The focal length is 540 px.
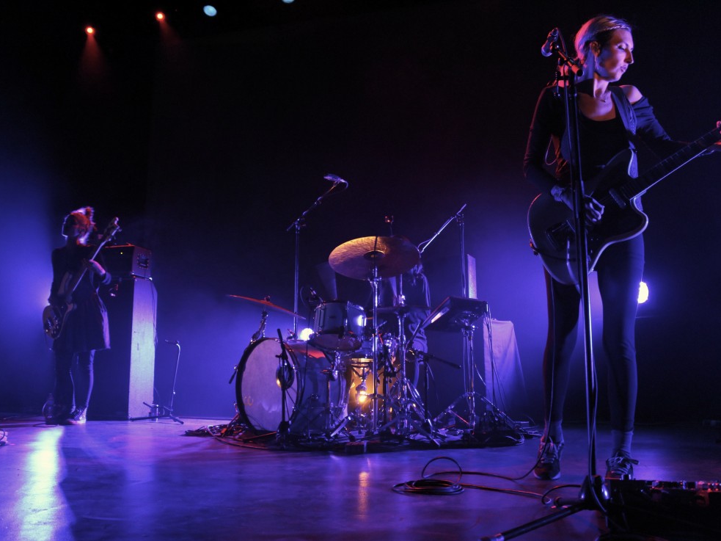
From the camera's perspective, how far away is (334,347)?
4.32m

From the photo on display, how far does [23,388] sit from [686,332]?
7927mm

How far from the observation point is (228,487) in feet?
7.31

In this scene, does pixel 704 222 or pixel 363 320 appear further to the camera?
pixel 704 222

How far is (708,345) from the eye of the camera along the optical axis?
17.8 feet

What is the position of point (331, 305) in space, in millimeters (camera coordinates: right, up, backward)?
(-220, -265, -4163)

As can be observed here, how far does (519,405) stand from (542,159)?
3904 mm

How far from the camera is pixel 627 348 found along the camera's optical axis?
214 centimetres

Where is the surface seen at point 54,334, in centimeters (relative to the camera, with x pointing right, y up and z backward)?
(-312, -65, -551)

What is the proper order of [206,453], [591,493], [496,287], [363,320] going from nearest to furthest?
[591,493] → [206,453] → [363,320] → [496,287]

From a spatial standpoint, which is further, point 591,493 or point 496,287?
point 496,287

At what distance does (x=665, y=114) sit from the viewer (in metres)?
5.70

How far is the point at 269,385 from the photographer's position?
4431 millimetres

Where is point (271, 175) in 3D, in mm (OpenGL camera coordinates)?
(-1171, 1239, -7070)

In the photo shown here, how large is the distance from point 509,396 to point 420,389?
95cm

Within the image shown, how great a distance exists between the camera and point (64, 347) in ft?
18.0

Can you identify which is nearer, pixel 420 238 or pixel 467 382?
pixel 467 382

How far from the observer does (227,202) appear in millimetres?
7115

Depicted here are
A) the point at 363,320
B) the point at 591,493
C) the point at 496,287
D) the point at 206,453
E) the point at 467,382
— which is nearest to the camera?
the point at 591,493

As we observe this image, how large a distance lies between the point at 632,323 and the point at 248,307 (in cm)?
536

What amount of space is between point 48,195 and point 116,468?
18.5 feet

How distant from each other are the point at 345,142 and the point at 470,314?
3424 millimetres

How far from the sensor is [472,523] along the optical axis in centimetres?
161
